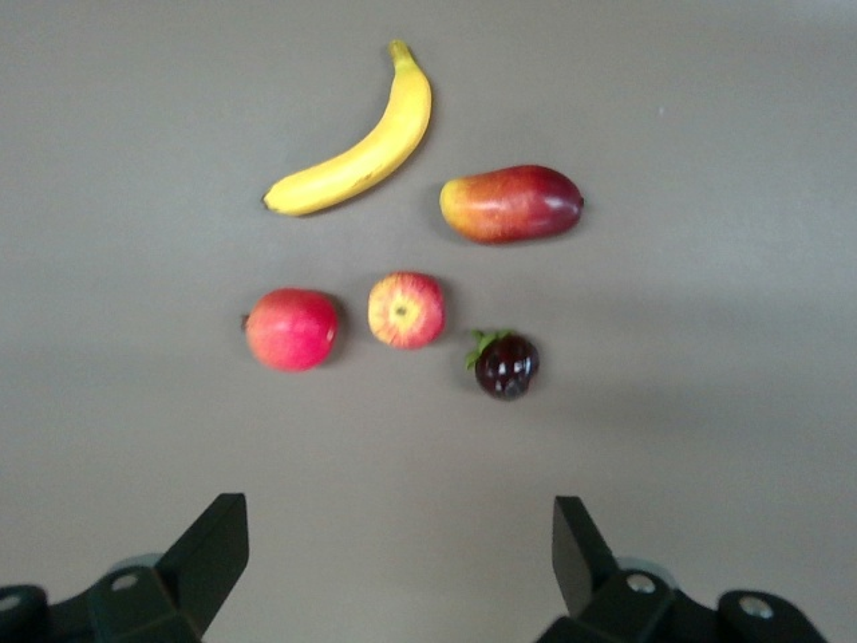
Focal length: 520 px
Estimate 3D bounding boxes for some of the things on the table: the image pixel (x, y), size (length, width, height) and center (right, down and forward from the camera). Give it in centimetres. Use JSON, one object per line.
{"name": "red apple", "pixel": [291, 328], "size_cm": [7.5, 7.0, 6.9], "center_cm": [-11.9, 0.5, 47.9]}
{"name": "yellow banana", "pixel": [403, 123], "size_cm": [18.5, 7.7, 3.7], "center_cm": [-6.0, -15.6, 47.0]}

